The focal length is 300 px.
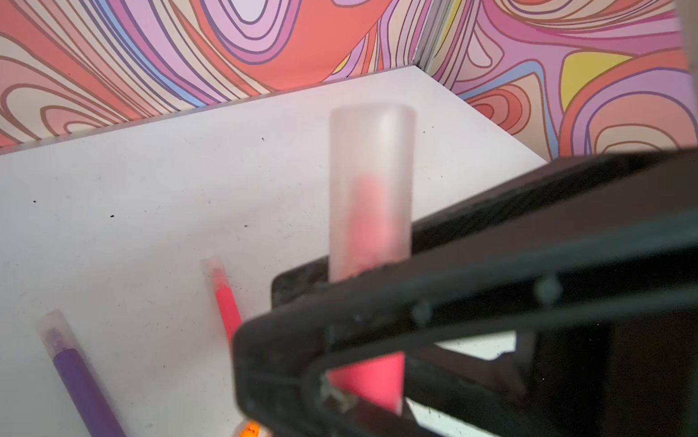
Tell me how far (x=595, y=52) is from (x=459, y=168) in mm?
310

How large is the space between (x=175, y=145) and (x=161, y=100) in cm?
10.0

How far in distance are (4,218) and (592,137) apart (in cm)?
86.9

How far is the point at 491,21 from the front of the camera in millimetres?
645

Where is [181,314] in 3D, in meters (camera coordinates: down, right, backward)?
(0.085, -0.157, -0.281)

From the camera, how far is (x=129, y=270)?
0.973 feet

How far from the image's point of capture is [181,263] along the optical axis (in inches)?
12.28

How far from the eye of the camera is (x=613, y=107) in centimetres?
54.2

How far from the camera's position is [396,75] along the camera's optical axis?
0.691 m

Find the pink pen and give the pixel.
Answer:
(367, 378)

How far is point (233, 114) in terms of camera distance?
481 mm

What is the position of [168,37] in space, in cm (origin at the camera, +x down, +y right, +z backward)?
(-23.3, -24.9, -42.0)

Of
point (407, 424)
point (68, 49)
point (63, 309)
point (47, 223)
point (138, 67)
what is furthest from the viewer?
point (138, 67)

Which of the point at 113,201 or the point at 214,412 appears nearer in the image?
the point at 214,412

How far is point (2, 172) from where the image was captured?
1.097 ft

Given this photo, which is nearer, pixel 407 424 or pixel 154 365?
pixel 407 424

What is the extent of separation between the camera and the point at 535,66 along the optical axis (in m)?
0.612

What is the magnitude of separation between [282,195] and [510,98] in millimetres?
560
